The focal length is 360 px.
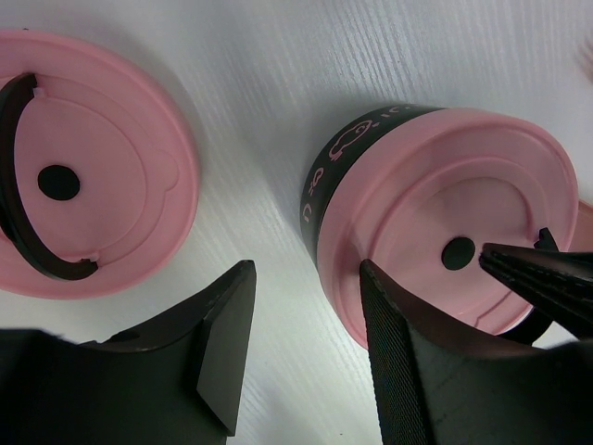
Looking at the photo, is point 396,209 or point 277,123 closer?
point 396,209

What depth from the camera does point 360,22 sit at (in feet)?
0.59

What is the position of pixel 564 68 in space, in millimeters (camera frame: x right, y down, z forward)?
(161, -95, 219)

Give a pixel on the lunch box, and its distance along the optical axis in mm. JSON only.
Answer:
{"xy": [345, 162], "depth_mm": 161}

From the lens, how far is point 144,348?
6.2 cm

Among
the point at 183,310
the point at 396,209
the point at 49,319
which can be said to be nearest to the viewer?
the point at 183,310

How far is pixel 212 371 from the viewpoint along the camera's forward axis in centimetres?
8.8

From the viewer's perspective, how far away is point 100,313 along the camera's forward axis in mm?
209

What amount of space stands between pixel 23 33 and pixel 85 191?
0.07 meters

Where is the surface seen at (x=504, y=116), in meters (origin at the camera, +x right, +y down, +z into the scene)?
(0.078, -0.041, 0.138)

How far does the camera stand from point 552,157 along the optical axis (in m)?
0.15

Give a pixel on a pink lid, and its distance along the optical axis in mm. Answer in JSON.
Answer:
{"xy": [445, 199], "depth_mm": 146}

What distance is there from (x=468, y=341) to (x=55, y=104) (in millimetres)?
172

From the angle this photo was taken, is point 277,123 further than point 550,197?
Yes

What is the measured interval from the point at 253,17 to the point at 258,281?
145mm

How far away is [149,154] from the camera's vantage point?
0.17m

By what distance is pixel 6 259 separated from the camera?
0.547 ft

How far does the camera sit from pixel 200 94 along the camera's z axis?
0.576 ft

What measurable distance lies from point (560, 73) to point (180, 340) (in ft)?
0.86
